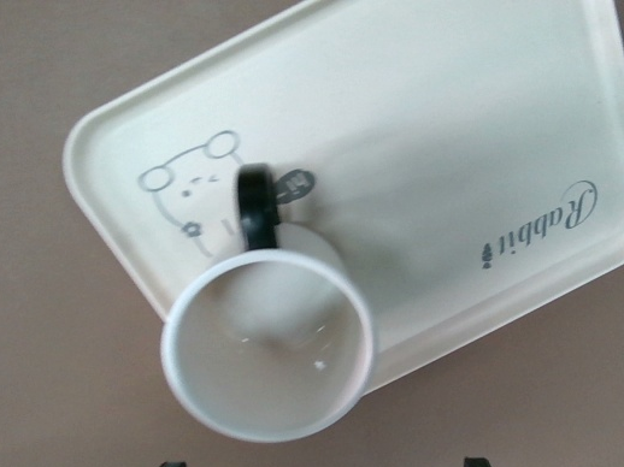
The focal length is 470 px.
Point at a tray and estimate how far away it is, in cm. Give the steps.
Position in the image: (474, 157)
Edges: (144, 295), (623, 51)
Size in pixels = sqrt((623 - 144)^2 + (295 - 51)^2) = 538 px
Physical size: about 31.4 cm
Depth = focal length * physical size / size in pixels = 470 * 31.4 / 538 = 27.4 cm
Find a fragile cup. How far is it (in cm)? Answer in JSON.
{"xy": [266, 349], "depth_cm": 29.5}
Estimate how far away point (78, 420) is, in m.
0.30
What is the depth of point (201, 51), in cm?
24.0
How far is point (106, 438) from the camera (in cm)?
30.8
